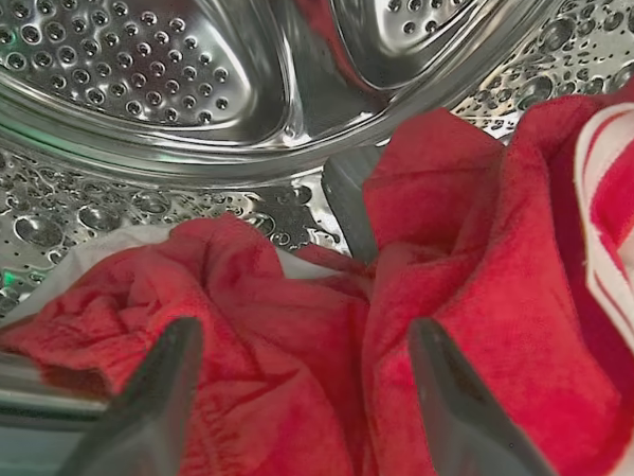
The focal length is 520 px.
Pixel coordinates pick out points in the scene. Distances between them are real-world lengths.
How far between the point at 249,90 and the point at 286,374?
0.296 m

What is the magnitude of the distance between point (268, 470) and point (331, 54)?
31.6 cm

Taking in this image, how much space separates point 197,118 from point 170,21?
73mm

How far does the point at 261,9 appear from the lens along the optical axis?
1.137 feet

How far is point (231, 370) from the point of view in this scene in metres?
0.130

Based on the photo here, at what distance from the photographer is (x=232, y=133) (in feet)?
1.320

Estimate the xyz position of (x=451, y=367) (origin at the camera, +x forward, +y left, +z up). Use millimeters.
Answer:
(88, -23, -23)

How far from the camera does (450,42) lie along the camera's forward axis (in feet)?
1.243

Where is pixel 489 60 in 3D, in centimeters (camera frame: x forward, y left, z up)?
(37.5, -12.4, 12.7)

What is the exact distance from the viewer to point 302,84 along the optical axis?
38.8 cm

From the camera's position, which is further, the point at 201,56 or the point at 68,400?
the point at 201,56

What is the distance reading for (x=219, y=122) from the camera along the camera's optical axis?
1.303 ft

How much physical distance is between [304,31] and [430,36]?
0.093 meters

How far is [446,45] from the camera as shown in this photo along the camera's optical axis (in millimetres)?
380

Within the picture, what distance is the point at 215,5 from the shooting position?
1.122 feet
